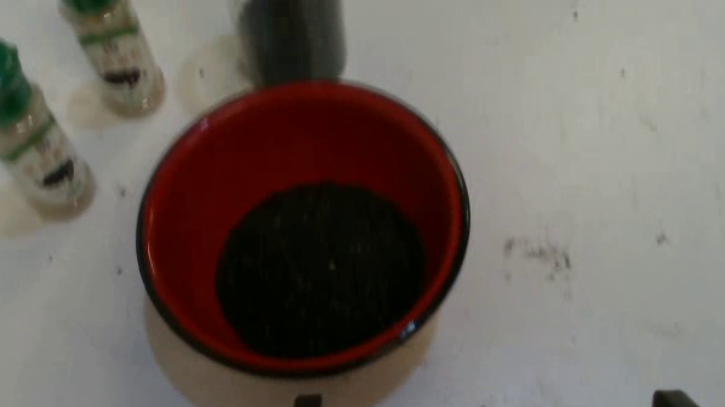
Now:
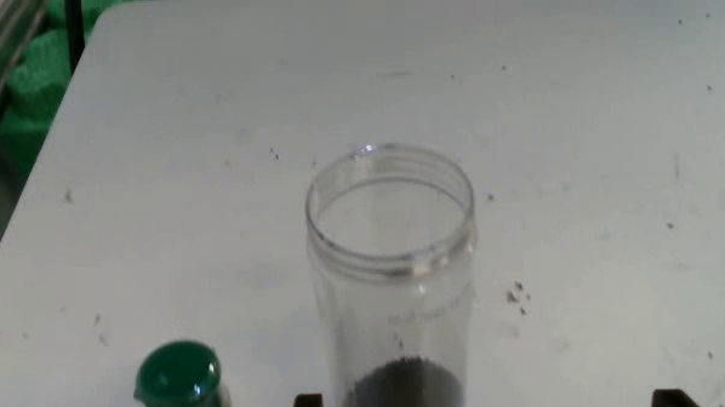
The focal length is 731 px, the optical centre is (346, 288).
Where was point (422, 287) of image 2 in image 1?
out of view
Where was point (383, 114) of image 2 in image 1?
out of view
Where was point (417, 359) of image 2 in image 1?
out of view
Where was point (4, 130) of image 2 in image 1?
out of view
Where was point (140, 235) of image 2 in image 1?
out of view
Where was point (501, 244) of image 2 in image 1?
out of view
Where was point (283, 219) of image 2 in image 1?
out of view
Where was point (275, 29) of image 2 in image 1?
out of view
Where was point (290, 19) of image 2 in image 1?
out of view
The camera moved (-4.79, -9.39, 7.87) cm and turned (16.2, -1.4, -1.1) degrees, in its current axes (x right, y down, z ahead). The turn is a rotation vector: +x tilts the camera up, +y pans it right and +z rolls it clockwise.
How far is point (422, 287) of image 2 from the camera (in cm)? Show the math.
Same point in image 1: out of view, so can't triangulate
Estimated depth ≈ 25.9 cm
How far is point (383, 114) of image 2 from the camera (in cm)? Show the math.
Same point in image 1: out of view, so can't triangulate
Estimated depth ≈ 60.7 cm
